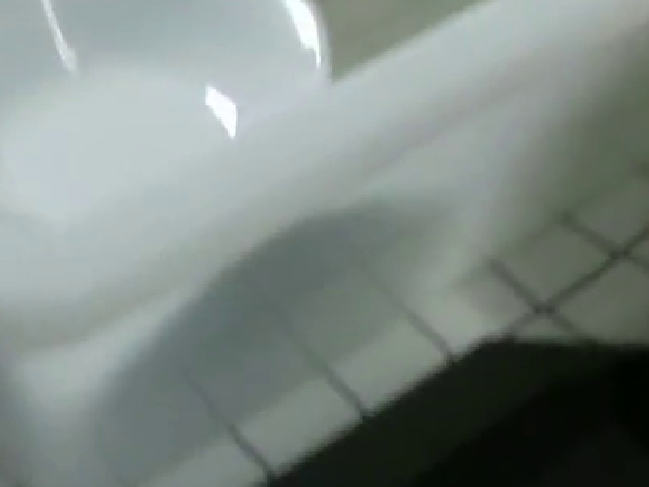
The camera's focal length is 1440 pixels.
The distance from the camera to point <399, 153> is 36 cm.
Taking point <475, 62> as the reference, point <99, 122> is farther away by 7 cm.
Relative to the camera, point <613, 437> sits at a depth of 47 cm.
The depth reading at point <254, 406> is 46 cm.
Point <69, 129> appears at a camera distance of 44 cm.
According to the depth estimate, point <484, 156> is 44 cm from the camera.
